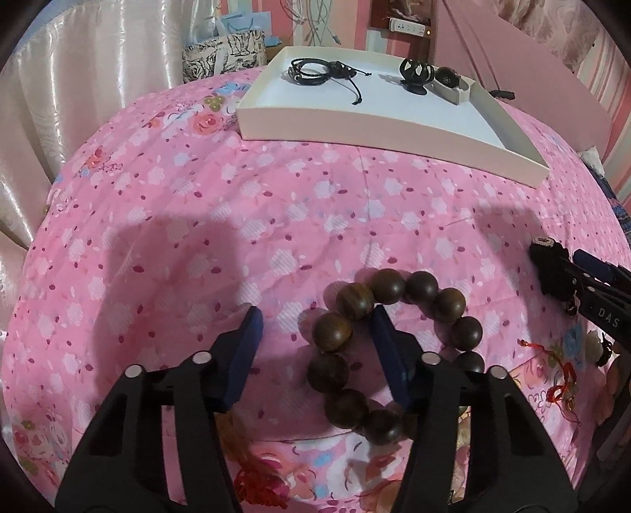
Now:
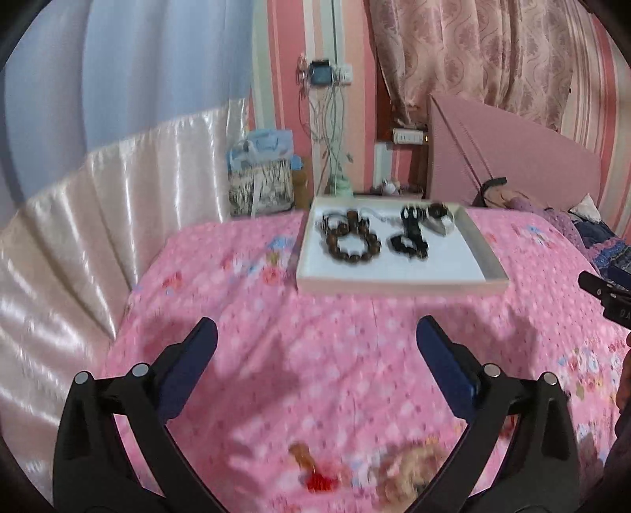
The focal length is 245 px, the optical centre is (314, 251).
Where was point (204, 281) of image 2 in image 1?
[122, 145]
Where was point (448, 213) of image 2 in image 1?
[460, 84]
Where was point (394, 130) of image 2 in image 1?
[392, 19]
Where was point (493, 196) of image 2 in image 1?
hidden
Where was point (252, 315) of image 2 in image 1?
[167, 175]
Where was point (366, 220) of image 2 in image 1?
[352, 68]
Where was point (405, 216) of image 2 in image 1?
[406, 68]
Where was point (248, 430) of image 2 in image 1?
hidden
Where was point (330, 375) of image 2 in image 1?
[277, 266]
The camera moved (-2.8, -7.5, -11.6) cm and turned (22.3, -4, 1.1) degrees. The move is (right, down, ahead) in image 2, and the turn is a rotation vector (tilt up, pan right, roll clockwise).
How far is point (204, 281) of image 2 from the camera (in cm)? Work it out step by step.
In image 1: (122, 145)
Lens distortion: too large to triangulate
Estimated depth ≈ 34.9 cm
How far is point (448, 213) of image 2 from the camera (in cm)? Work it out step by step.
In image 1: (460, 84)
Lens distortion: too large to triangulate
Estimated depth ≈ 44.5 cm
